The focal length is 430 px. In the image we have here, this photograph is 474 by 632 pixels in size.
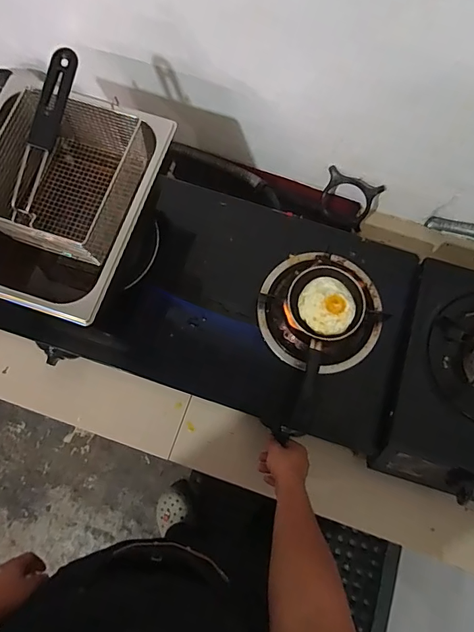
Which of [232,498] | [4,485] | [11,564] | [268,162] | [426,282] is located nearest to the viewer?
[11,564]

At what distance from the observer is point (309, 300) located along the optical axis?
70.3 centimetres

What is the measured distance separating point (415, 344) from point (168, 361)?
41.1 centimetres

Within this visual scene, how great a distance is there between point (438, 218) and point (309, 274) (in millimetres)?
340

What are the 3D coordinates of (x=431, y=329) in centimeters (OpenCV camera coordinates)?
(32.6, 2.3, 72.0)

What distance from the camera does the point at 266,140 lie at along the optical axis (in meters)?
0.833

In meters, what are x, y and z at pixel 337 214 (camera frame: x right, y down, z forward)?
(0.206, -0.207, 0.880)

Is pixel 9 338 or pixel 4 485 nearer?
pixel 9 338

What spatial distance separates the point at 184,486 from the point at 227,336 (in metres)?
0.761

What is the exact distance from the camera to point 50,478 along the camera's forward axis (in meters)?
1.317

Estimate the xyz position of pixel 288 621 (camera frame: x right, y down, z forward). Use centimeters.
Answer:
(4.6, 27.4, 38.6)

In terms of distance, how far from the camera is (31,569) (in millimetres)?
623

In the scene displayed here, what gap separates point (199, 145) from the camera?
2.884ft

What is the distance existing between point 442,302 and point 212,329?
395mm

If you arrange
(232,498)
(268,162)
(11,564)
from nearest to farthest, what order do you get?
(11,564)
(268,162)
(232,498)

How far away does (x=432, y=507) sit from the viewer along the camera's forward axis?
2.478ft

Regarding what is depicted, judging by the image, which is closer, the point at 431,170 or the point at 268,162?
the point at 431,170

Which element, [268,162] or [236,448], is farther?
[268,162]

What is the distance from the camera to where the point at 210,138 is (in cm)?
86.5

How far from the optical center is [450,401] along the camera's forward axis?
2.310 ft

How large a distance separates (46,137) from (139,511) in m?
1.100

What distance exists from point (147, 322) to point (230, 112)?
0.417 m

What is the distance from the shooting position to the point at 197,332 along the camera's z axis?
73.7cm
